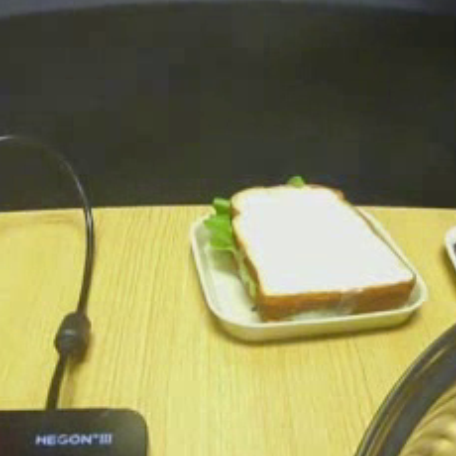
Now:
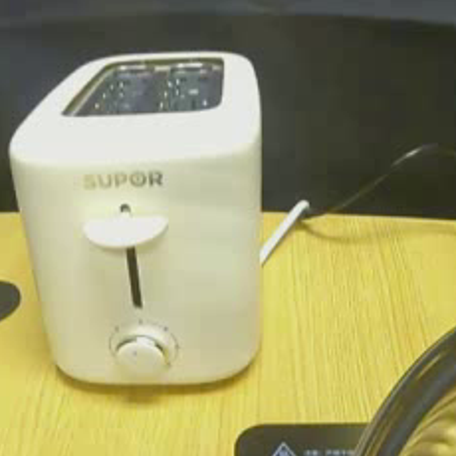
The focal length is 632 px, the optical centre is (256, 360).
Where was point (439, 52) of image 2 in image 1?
[70, 37]
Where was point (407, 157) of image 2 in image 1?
[53, 148]
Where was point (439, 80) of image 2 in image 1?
[75, 65]
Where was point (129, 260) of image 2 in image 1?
out of view
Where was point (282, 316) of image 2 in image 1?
out of view
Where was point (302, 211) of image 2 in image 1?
out of view
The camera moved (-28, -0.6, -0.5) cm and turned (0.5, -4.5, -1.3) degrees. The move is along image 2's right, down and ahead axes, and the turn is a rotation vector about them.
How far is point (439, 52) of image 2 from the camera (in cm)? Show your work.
Match in image 1: (70, 37)
Lens distortion: too large to triangulate
Depth by eye ~ 48.7 cm
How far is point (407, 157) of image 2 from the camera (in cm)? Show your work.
Match in image 1: (53, 148)
Lens distortion: too large to triangulate
Depth by eye ~ 55.2 cm
